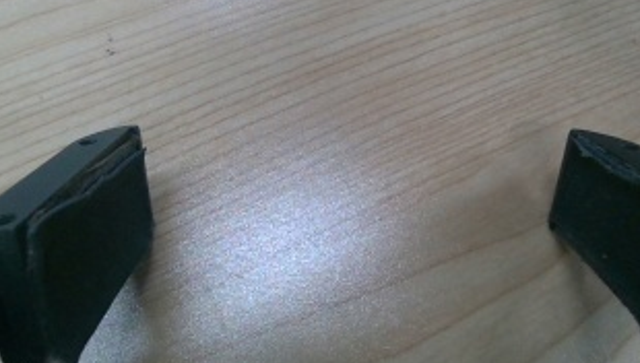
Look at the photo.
nearer the camera? the surface at (13,201) or the surface at (531,262) -> the surface at (13,201)
How far does the surface at (531,262) sit from the surface at (176,331)? -> around 75 mm
How far does the surface at (213,93) lie from the point of view of this shot? -> around 108 mm
